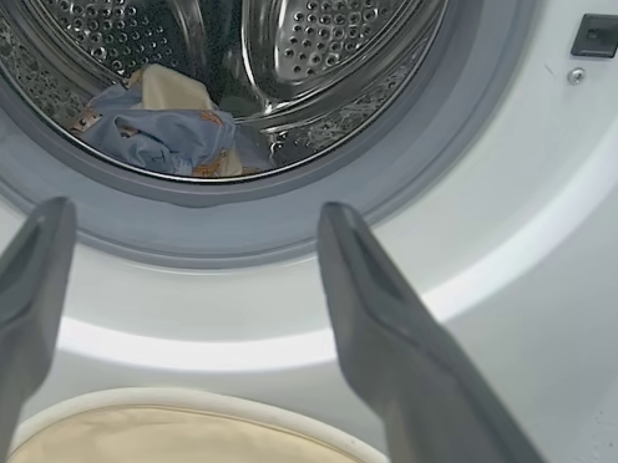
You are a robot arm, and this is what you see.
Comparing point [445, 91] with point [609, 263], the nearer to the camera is point [445, 91].
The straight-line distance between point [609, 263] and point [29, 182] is 34.3 centimetres.
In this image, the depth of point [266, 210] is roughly 39.7 centimetres.
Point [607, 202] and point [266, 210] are 19.1 centimetres apart.
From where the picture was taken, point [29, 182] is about 35.2 centimetres away.
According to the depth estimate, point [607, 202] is 35.5 centimetres from the camera.
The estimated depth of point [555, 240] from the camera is 37.3 centimetres.
